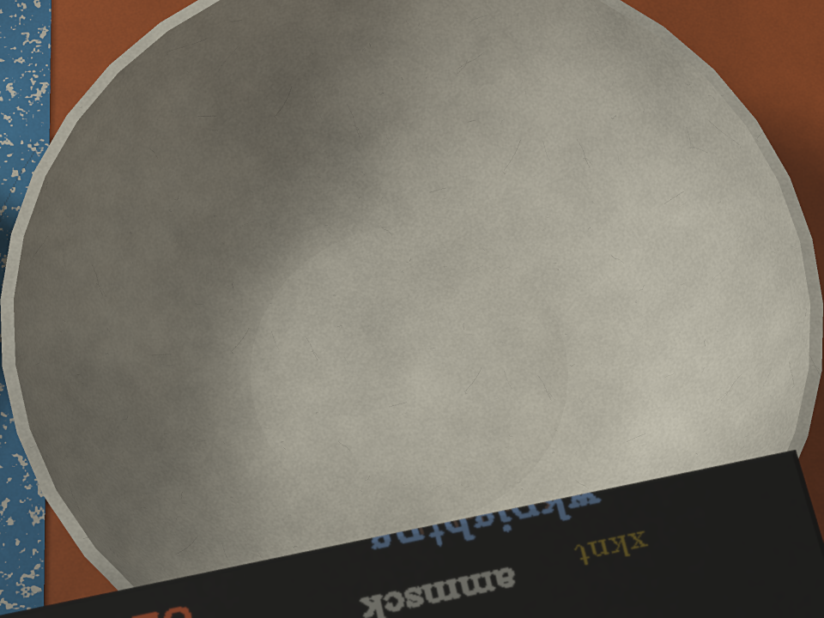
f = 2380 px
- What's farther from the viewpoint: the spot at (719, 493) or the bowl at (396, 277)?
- The bowl at (396, 277)
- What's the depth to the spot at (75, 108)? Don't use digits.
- Fifty-seven centimetres
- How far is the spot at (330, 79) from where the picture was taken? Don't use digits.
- Sixty centimetres
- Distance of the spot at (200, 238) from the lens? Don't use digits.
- Sixty centimetres
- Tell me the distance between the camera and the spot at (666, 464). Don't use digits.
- Fifty-seven centimetres
